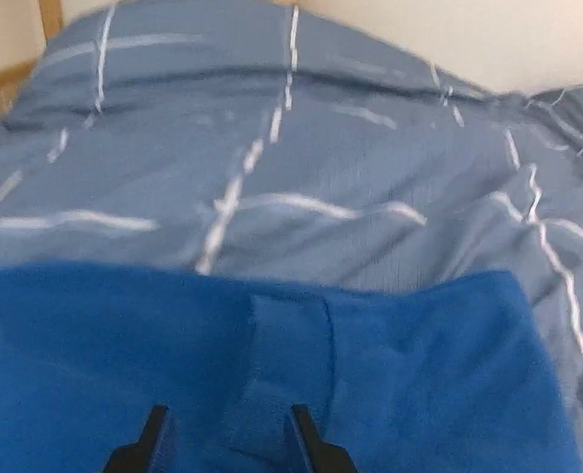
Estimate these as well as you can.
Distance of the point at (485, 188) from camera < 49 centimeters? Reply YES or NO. YES
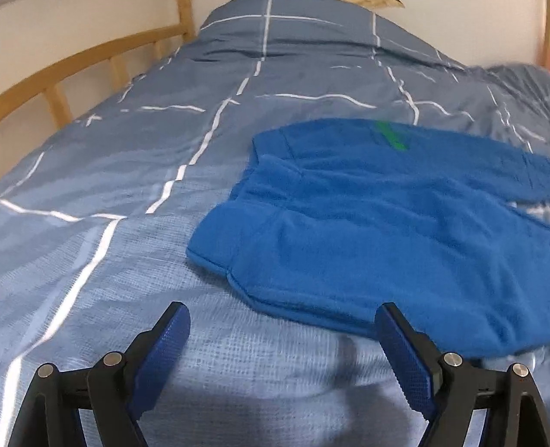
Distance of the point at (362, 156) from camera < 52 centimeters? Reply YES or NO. YES
